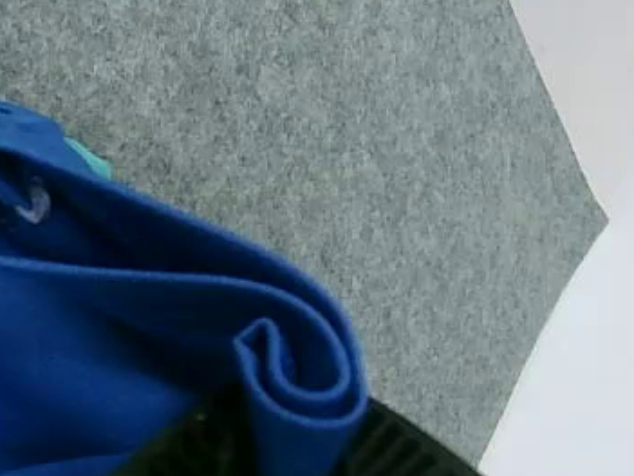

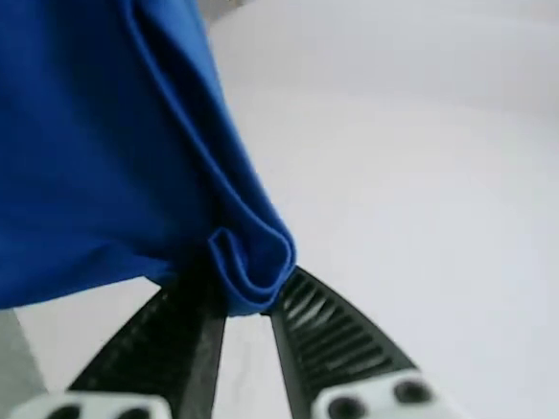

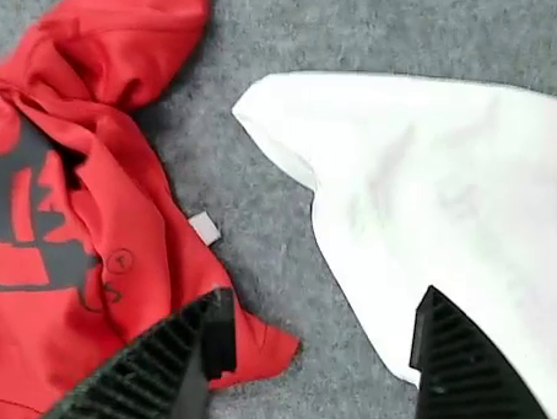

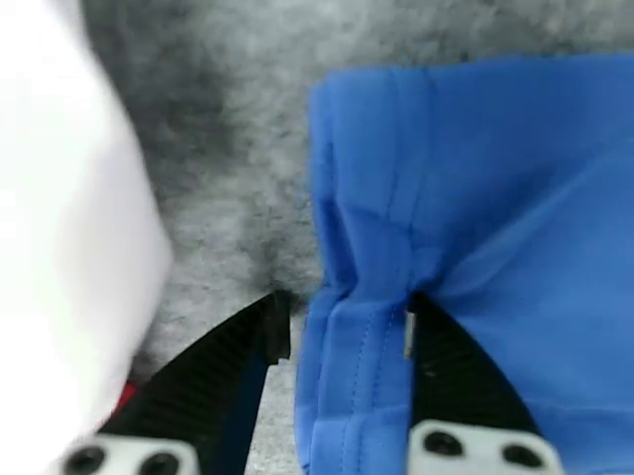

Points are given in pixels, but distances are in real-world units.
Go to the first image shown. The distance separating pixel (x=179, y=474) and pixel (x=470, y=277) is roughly 38.3cm.
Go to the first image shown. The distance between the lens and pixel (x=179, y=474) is 11.1cm.
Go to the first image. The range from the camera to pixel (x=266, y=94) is 34.7cm.
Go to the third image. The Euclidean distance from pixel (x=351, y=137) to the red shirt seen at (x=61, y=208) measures 13.3cm.
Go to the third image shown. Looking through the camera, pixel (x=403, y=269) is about 26.1cm away.
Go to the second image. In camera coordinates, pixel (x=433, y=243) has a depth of 71.9cm.
